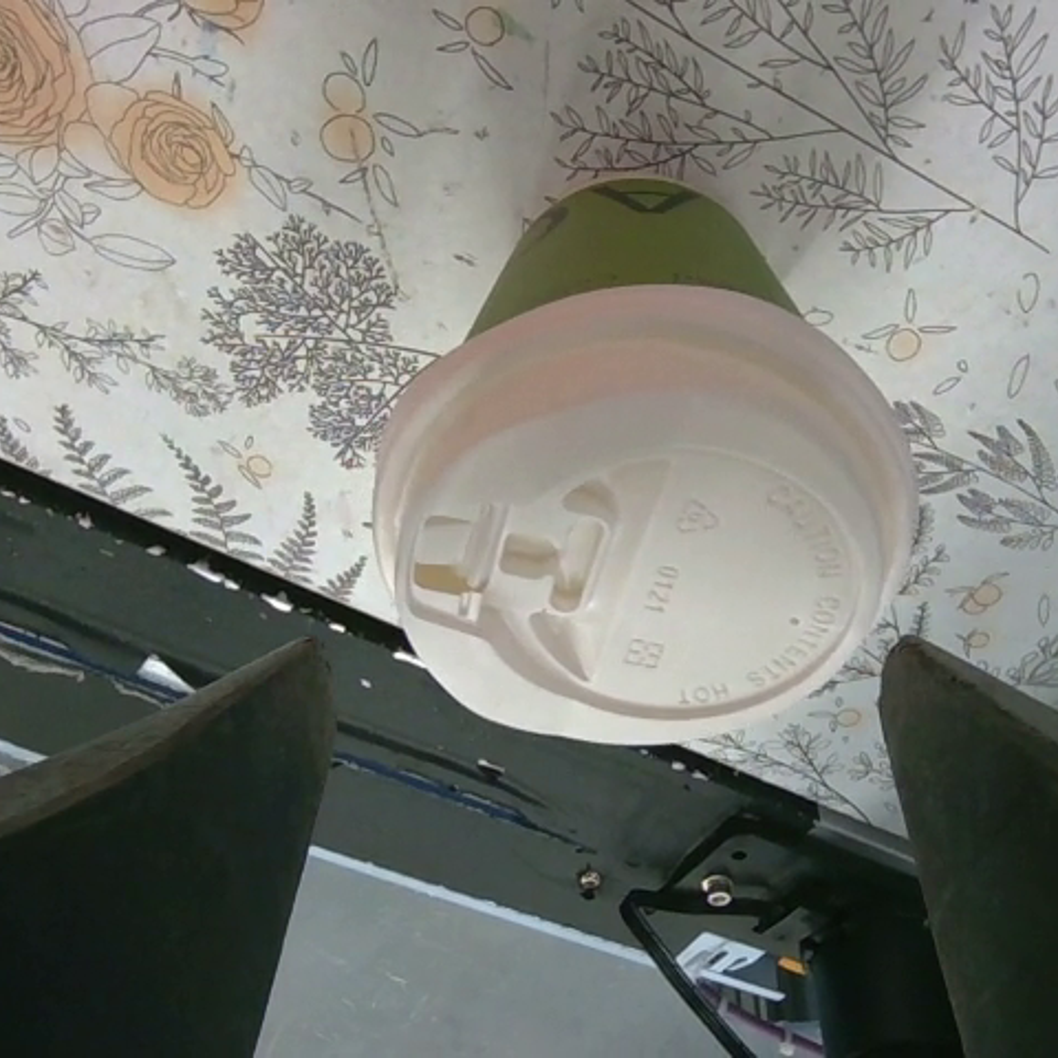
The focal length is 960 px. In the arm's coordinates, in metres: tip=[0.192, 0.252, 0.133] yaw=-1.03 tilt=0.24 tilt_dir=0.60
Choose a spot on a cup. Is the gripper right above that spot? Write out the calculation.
Cup: pixel (651, 505)
Where the gripper would land: (607, 608)
Gap right in the picture ≈ 0.006 m
Gap up in the picture ≈ 0.022 m
Picture right, in the arm's axes = (cos(yaw), sin(yaw)) = (cos(-1.03), sin(-1.03)) = (0.515, -0.857)
Picture up, in the arm's axes = (-sin(yaw), cos(yaw)) = (0.857, 0.515)
Move = gap right × picture right + gap up × picture up = 0.006 × (0.515, -0.857) + 0.022 × (0.857, 0.515) = (0.022, 0.006) m
Goal = tip + move = (0.192, 0.252) + (0.022, 0.006) = (0.214, 0.258) m
Length of the move = √(0.022² + 0.006²) = 0.023 m
Lined up (within 0.02 m)? 0.023 ≥ 0.02, so no
